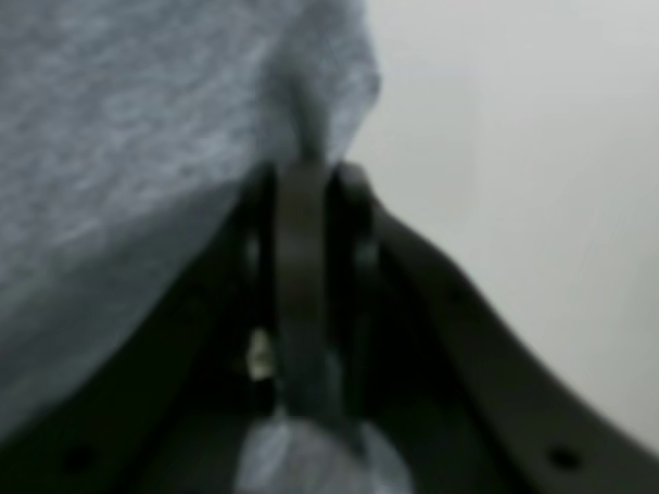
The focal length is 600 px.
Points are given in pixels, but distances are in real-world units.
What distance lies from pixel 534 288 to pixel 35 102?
0.359 feet

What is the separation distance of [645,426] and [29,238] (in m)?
0.140

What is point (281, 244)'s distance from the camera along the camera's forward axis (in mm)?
96

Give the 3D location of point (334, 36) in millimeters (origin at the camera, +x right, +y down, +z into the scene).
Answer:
(1, -39, 112)

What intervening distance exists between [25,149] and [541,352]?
116mm

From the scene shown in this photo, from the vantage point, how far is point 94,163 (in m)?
0.115

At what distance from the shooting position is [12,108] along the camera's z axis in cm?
11.4

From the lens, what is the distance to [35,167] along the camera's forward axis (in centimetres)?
11.5

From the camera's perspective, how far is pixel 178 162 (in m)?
0.114

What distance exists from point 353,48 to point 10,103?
0.066 m

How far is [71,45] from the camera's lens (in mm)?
113

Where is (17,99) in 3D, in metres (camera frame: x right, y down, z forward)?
(-0.060, -0.028, 0.114)

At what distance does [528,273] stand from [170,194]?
7.7 centimetres

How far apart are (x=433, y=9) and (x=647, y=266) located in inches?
2.85

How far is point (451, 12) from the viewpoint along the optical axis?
0.122 metres

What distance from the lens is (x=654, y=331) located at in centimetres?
13.4

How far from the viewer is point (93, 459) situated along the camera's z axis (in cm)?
5.7

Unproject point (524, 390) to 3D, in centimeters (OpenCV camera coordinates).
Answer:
(2.2, 1.6, 6.6)
